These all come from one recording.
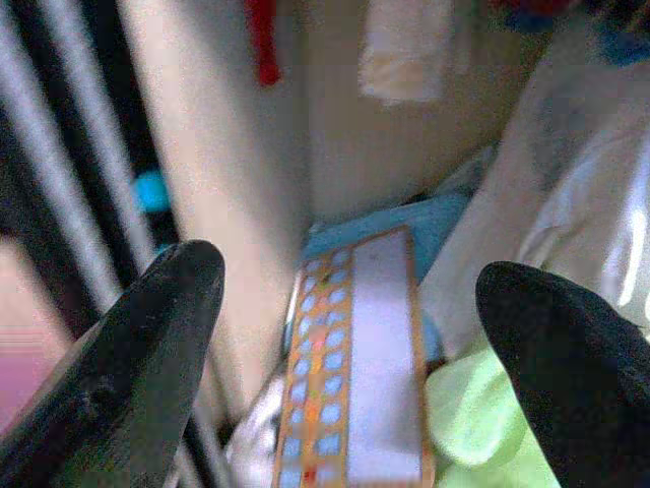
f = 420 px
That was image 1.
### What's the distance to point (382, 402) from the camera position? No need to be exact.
approx. 52 centimeters

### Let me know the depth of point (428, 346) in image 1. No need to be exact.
approx. 55 centimeters

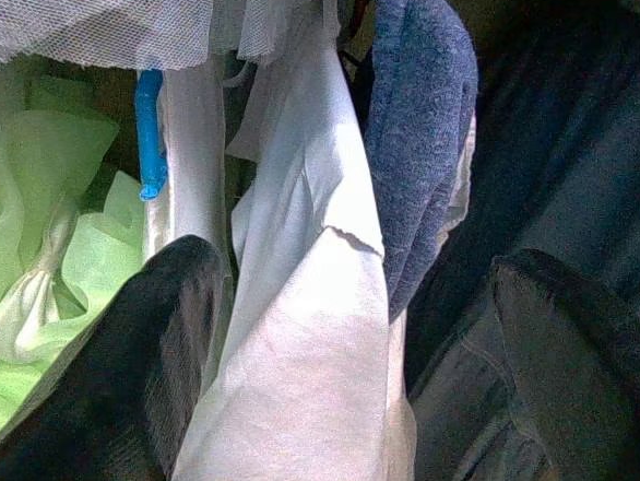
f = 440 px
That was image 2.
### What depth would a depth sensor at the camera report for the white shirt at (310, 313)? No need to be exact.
approx. 14 centimeters

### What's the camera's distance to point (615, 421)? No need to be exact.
approx. 6 centimeters

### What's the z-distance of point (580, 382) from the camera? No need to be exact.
approx. 7 centimeters

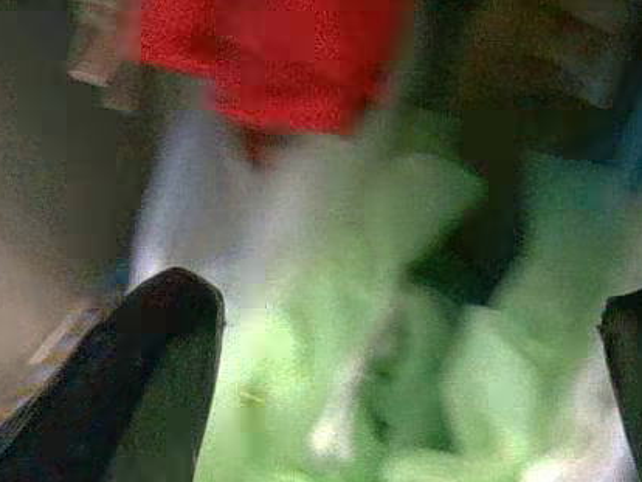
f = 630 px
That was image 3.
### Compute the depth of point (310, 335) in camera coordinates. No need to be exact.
approx. 25 centimeters

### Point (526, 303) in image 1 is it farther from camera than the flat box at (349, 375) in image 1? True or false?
false

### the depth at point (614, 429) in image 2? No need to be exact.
approx. 6 centimeters

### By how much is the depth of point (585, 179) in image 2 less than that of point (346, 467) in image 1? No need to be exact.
18 centimeters

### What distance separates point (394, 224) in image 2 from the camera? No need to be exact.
approx. 16 centimeters

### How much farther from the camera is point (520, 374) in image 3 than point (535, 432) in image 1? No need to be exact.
16 centimeters

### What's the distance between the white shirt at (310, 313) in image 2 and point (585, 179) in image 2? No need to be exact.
approx. 27 centimeters

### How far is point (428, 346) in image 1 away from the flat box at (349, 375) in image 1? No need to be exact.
approx. 11 centimeters

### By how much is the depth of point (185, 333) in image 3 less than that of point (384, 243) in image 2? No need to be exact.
9 centimeters

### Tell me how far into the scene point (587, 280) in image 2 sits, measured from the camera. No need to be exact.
approx. 8 centimeters

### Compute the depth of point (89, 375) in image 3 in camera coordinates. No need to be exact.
approx. 7 centimeters

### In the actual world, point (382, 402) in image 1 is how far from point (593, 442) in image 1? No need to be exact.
approx. 49 centimeters

